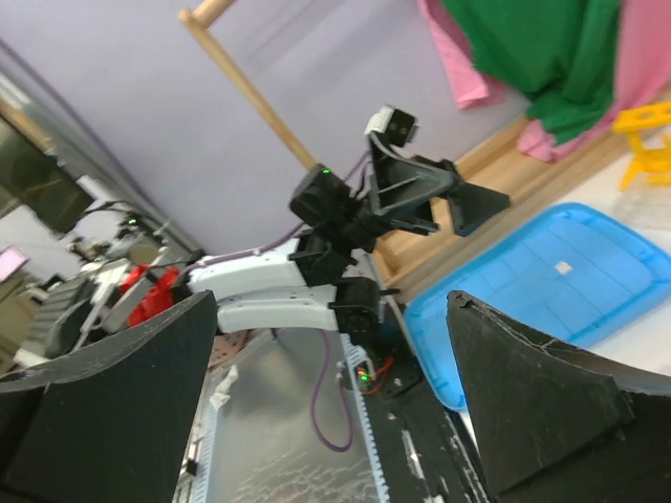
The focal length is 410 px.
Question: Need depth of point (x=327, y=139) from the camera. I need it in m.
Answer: about 0.843 meters

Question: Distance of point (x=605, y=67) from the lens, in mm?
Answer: about 650 millimeters

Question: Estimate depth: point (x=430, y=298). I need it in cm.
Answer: about 70.7 centimeters

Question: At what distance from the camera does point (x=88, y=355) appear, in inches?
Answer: about 3.5 inches

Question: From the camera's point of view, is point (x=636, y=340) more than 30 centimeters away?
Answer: yes

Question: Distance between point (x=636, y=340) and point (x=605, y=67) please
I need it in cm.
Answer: about 45.2 centimeters

